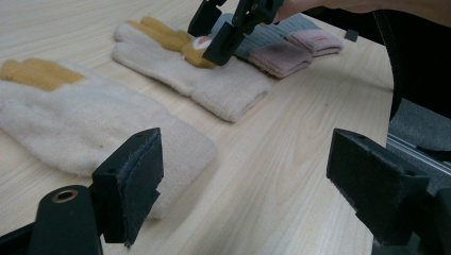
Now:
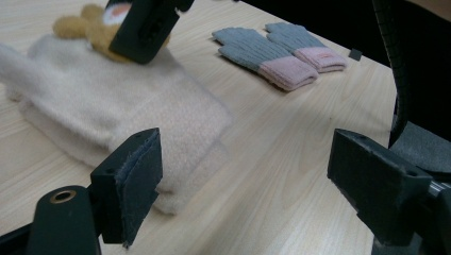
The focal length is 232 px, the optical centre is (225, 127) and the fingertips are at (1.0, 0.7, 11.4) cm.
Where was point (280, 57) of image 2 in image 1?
[271, 43]
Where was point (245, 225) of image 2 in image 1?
[236, 225]
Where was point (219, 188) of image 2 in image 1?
[208, 187]
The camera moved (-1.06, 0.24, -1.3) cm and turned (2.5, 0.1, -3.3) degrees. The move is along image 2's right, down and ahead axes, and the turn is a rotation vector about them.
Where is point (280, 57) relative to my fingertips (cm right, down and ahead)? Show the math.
Match in image 1: (271, 43)
Lens distortion: small
With the camera's turn undone = (271, 43) rotated by (-2.5, -0.1, 3.3) degrees = (274, 57)
Shift in x = 274 - 280 = -6 px, too small to triangulate
Depth by eye ~ 32.5 cm
Right of the camera = (x - centre x) * depth / focal length = (280 - 225) * 32.5 / 232 = 7.7 cm
Down from the camera = (y - centre y) * depth / focal length = (57 - 127) * 32.5 / 232 = -9.8 cm
From the fingertips = (right, down, depth) - fingertips = (7.7, -9.8, 32.5) - (1.0, 0.7, 11.4) = (6.7, -10.5, 21.1) cm
If I closed now, would that point be between the fingertips? no
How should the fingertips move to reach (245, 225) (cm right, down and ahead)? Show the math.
Match in image 1: (236, 225)
Lens distortion: small
With the camera's turn undone = (236, 225) rotated by (-2.5, -0.1, 3.3) degrees = (230, 238)
Shift in x = 230 - 245 = -15 px
Pixels from centre = 230 - 225 = 5 px
Depth = (focal length * move right - pixels from centre * move ahead) / shift = (232 * (-1.06) - 5 * (-1.3)) / (-15) = (-245.92 - (-6.5)) / (-15) = -239.42 / (-15) = 16.0 cm
Right of the camera = (x - centre x) * depth / focal length = (245 - 225) * 16.0 / 232 = 1.4 cm
Down from the camera = (y - centre y) * depth / focal length = (225 - 127) * 16.0 / 232 = 6.8 cm
From the fingertips = (right, down, depth) - fingertips = (1.4, 6.8, 16.0) - (1.0, 0.7, 11.4) = (0.4, 6.1, 4.6) cm
If I closed now, would that point be between the fingertips? no
